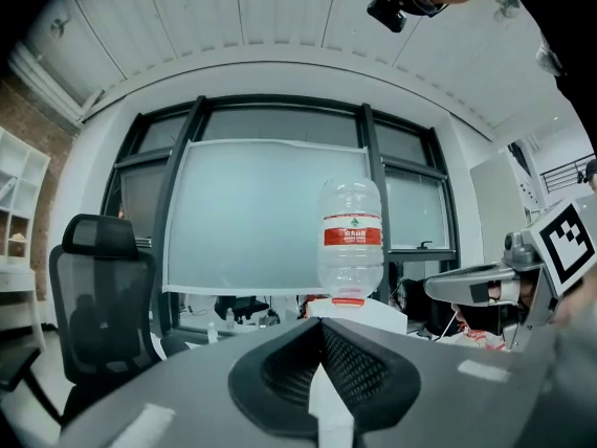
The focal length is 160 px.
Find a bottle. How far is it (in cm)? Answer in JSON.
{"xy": [351, 240], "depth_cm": 47.4}
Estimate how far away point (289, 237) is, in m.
1.074
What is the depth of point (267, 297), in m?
1.043
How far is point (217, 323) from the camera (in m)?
0.998
